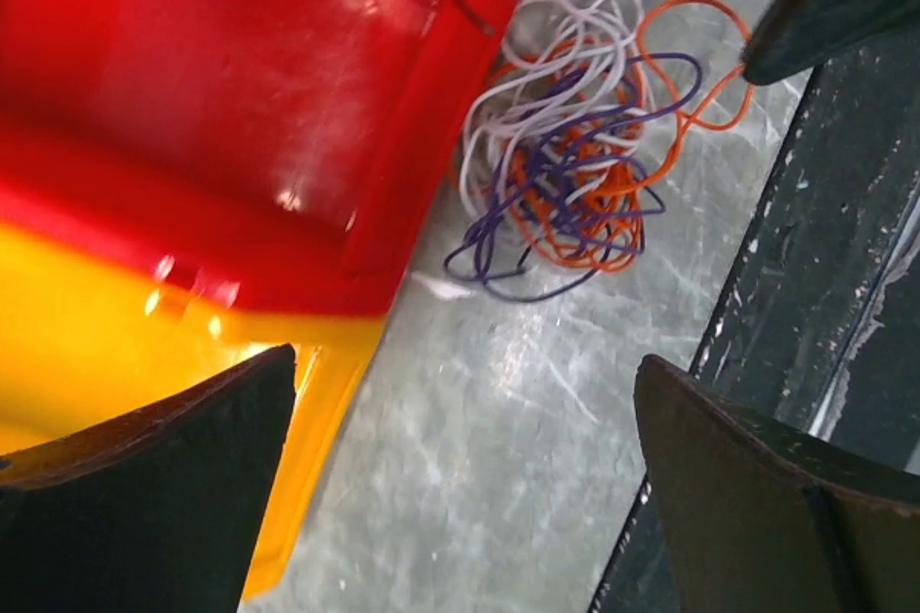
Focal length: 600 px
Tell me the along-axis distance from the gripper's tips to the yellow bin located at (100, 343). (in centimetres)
Around 5.4 centimetres forward.
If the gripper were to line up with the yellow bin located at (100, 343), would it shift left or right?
The yellow bin located at (100, 343)? left.
